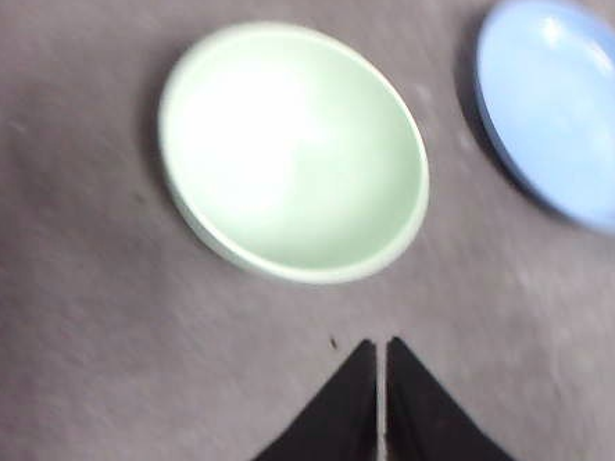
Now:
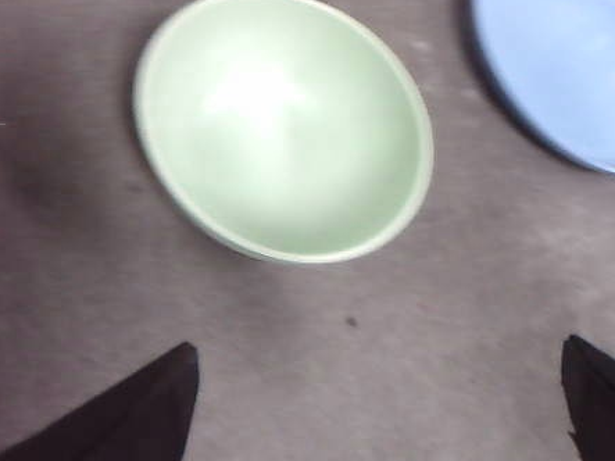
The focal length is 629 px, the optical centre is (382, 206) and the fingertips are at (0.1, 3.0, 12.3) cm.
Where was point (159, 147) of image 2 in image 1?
[175, 159]
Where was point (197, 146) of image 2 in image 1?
[210, 165]
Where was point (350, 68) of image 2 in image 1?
[361, 106]
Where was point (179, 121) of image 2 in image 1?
[196, 139]
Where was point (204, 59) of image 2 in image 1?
[226, 84]
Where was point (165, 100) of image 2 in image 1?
[186, 118]
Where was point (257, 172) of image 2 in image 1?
[264, 195]
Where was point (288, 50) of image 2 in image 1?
[306, 86]
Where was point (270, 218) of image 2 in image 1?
[270, 236]
